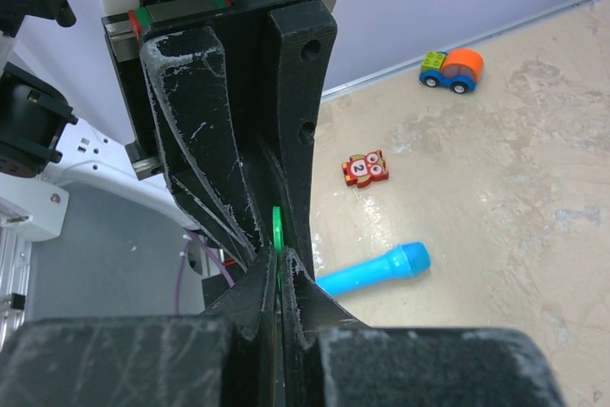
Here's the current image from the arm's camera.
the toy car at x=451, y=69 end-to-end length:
94 mm
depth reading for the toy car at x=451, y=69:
613 mm
